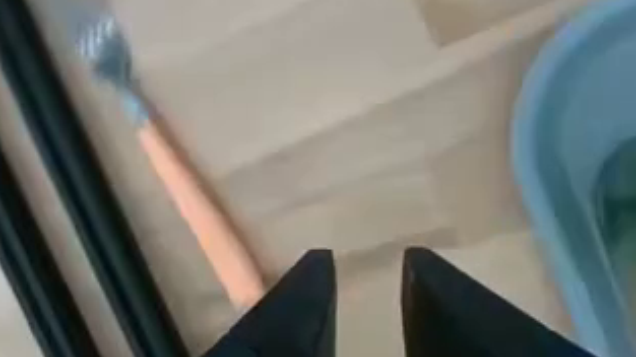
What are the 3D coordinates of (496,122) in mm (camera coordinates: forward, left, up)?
(308, -83, 26)

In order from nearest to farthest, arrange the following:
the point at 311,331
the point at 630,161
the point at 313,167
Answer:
1. the point at 311,331
2. the point at 630,161
3. the point at 313,167

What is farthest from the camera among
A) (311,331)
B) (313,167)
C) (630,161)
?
(313,167)

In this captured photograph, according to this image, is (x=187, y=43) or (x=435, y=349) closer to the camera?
(x=435, y=349)

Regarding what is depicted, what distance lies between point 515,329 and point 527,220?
250 mm

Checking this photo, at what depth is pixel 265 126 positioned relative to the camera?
0.333 metres

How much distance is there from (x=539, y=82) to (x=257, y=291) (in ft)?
0.568

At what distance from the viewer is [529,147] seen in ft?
0.947

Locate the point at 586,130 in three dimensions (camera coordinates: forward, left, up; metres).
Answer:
(0.298, -0.120, 0.022)

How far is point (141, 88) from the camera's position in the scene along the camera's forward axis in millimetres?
343

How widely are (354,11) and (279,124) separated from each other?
67mm

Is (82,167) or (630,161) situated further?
(82,167)

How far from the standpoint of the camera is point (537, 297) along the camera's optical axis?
0.320 m

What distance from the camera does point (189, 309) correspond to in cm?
36.4

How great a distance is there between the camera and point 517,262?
31.9cm

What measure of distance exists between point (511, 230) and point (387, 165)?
0.066 m

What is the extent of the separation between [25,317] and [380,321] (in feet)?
0.657

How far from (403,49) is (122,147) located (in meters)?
0.158

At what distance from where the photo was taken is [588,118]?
0.973 feet

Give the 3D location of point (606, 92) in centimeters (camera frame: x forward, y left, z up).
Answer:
(29.3, -12.7, 3.8)

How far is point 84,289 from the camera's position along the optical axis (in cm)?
37.6

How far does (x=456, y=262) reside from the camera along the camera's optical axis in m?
0.326

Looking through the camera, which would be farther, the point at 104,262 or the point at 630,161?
the point at 104,262
